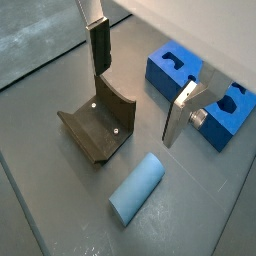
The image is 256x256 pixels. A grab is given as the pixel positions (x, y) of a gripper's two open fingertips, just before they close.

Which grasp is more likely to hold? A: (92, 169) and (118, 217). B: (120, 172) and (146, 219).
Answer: B

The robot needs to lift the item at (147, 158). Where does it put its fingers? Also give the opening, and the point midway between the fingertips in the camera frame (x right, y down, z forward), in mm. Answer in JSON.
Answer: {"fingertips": [[125, 172], [150, 206]], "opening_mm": 64, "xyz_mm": [22, 82, 280]}

